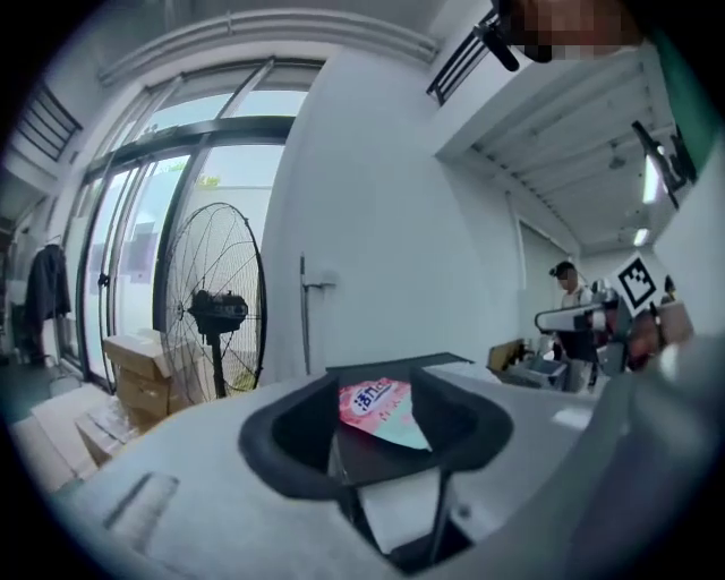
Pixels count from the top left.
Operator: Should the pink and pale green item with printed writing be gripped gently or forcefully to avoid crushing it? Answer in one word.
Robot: Gently
Operator: Compute the depth of the spot at (380, 411) in camera coordinates.
Robot: That's 296 millimeters.
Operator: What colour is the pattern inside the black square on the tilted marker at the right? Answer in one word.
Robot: White
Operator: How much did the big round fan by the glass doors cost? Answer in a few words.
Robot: Can't tell from the photo.
Operator: What distance separates the point at (448, 255) from the camera?
Robot: Roughly 1157 millimeters from the viewpoint.
